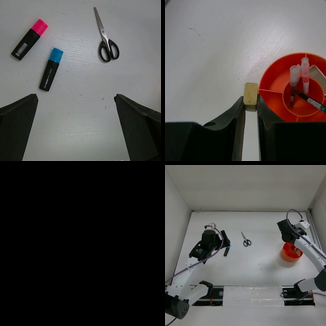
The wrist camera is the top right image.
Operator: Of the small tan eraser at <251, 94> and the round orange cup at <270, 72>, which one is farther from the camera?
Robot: round orange cup
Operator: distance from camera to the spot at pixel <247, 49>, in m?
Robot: 0.348
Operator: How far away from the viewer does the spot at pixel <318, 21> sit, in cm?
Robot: 30.6
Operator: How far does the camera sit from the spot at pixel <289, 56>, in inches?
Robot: 9.1
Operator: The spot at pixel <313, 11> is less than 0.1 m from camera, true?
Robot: Nope
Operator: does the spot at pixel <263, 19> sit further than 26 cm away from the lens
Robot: Yep
